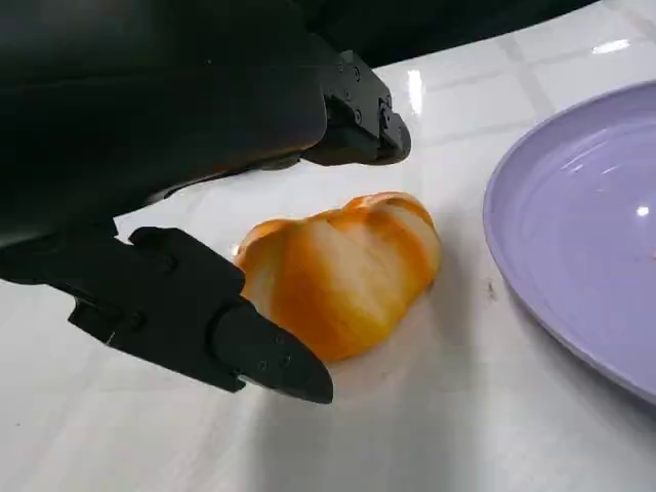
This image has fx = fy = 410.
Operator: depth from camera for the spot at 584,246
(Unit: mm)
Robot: ~172 mm
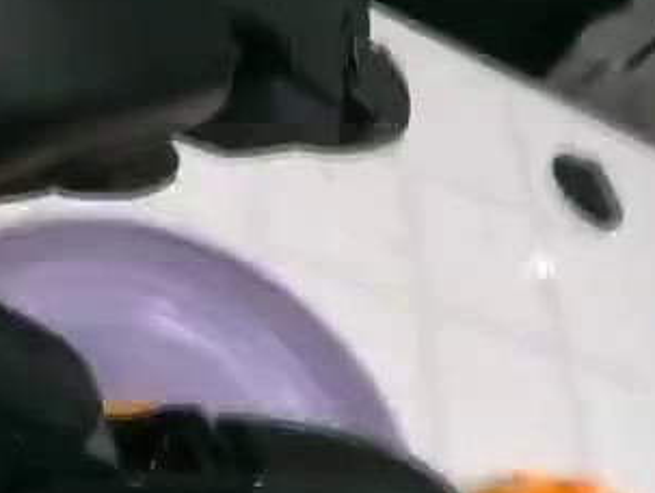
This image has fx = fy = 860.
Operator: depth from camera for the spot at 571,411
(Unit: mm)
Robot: ~414 mm
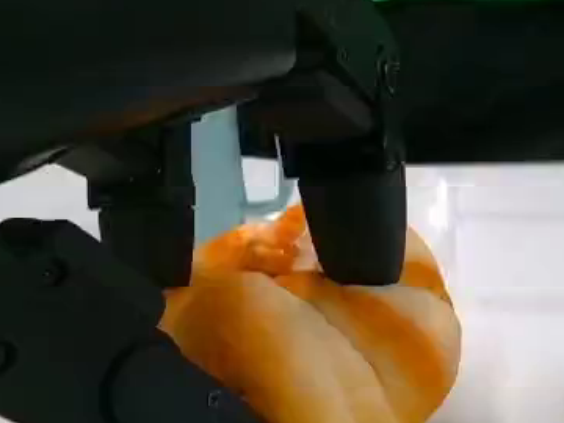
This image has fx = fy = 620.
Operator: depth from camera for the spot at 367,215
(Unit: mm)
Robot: ~140 mm
